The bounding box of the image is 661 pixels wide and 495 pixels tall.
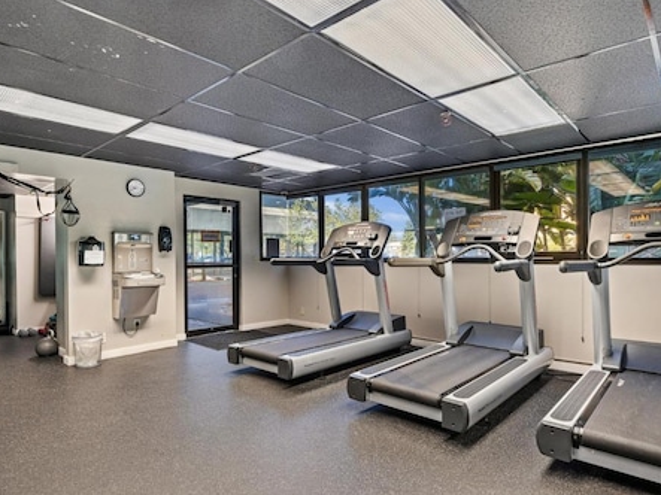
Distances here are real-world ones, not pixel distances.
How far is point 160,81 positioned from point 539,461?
366 cm

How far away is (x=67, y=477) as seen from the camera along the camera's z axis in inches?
95.8

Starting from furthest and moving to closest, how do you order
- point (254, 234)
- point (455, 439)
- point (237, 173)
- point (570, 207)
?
1. point (254, 234)
2. point (237, 173)
3. point (570, 207)
4. point (455, 439)

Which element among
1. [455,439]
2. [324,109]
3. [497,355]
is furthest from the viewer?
[497,355]

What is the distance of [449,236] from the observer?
4771mm

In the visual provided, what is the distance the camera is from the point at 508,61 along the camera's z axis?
2.86 m

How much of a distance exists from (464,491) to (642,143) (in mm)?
4212

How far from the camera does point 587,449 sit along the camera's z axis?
249 cm

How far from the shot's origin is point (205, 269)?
23.1ft

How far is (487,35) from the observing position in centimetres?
252

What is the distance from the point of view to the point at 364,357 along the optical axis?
199 inches

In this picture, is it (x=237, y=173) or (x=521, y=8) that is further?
(x=237, y=173)

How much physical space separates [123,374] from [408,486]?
137 inches

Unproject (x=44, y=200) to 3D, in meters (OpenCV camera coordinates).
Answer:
(-5.09, -0.82, 7.35)

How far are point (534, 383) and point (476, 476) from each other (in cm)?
222

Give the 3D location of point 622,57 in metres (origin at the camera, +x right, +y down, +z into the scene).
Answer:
(1.82, -1.18, 2.76)

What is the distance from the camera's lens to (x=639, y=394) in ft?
10.1

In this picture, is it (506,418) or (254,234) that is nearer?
(506,418)

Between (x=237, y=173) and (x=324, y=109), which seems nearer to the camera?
(x=324, y=109)

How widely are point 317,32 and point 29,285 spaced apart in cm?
753

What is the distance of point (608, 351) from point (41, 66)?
497 cm

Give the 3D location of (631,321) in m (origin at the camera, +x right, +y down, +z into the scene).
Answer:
(3.19, 0.79, 4.56)

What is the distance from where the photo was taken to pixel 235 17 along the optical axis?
7.43 ft
